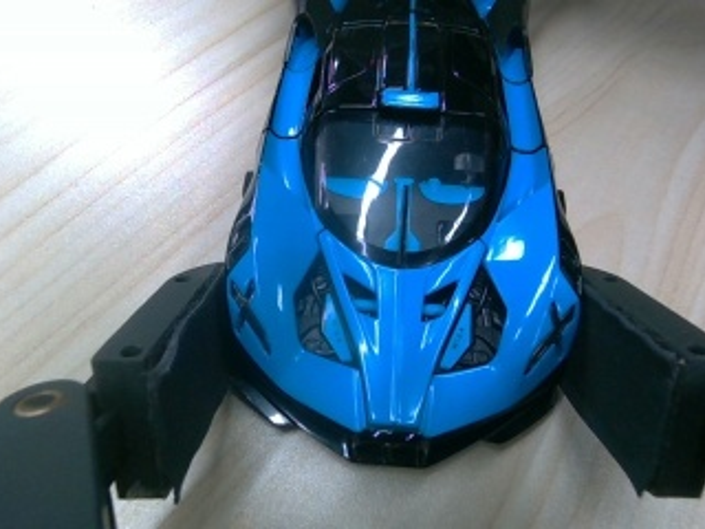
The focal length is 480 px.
Prompt: How far is the car at x=406, y=166 from where the picture was taken?
Response: Roughly 85 mm

Prompt: Check which of the spot at x=549, y=76 and the spot at x=521, y=166 is farther from the camera.
Response: The spot at x=549, y=76

Prompt: What's the camera's distance to the spot at x=613, y=201?
Response: Roughly 129 mm

Prompt: Estimate the distance that separates the car at x=406, y=166 and the spot at x=194, y=34.
Response: Roughly 119 mm

